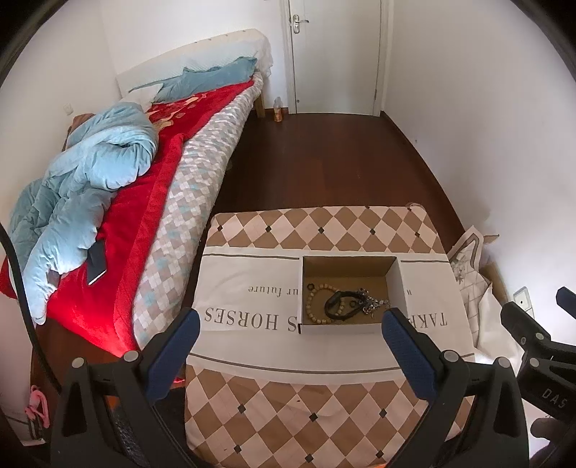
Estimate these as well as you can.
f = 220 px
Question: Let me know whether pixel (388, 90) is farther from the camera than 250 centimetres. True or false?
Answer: false

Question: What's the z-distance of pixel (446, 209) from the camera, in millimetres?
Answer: approx. 1065 millimetres

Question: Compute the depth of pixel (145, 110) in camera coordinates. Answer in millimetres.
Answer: approx. 1295 millimetres

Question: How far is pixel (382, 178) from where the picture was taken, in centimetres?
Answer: approx. 129.9 centimetres

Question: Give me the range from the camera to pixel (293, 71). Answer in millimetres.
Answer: approx. 1566 millimetres

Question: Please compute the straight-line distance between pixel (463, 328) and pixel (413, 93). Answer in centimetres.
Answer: approx. 166.5 centimetres

